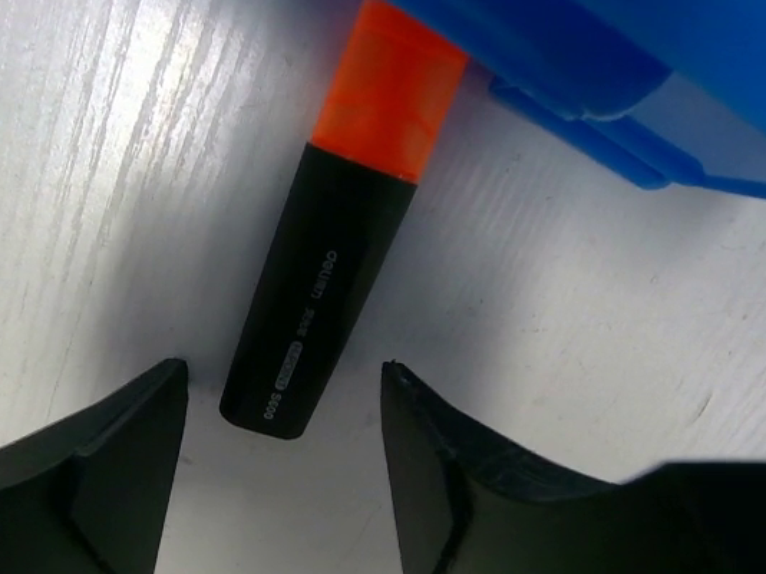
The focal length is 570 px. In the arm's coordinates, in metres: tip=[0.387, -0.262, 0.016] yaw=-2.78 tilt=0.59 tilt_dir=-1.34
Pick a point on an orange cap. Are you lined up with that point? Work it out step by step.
Orange cap: pixel (388, 96)
Going straight down, the gripper lands at: (281, 373)
Offset right in the picture ≈ 0.022 m
Offset up in the picture ≈ 0.067 m
Picture right, in the arm's axes = (cos(yaw), sin(yaw)) = (cos(-2.78), sin(-2.78)) = (-0.935, -0.354)
Picture up, in the arm's axes = (-sin(yaw), cos(yaw)) = (0.354, -0.935)
Move = offset right * picture right + offset up * picture up = 0.022 * (-0.935, -0.354) + 0.067 * (0.354, -0.935) = (0.003, -0.070) m
Target = tip + move = (0.387, -0.262) + (0.003, -0.070) = (0.390, -0.332) m
Distance to move = sqrt(0.003^2 + (-0.070)^2) = 0.070 m
Lined up (within 0.02 m)? 0.070 >= 0.02, so no
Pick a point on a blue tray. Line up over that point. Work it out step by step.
Blue tray: pixel (600, 46)
Going straight down, the gripper lands at: (281, 373)
Offset right in the picture ≈ 0.034 m
Offset up in the picture ≈ 0.070 m
Picture right, in the arm's axes = (cos(yaw), sin(yaw)) = (cos(-2.78), sin(-2.78)) = (-0.935, -0.354)
Picture up, in the arm's axes = (-sin(yaw), cos(yaw)) = (0.354, -0.935)
Move = offset right * picture right + offset up * picture up = 0.034 * (-0.935, -0.354) + 0.070 * (0.354, -0.935) = (-0.007, -0.077) m
Target = tip + move = (0.387, -0.262) + (-0.007, -0.077) = (0.380, -0.339) m
Distance to move = sqrt((-0.007)^2 + (-0.077)^2) = 0.077 m
Already lined up (within 0.02 m)? 0.077 >= 0.02, so no
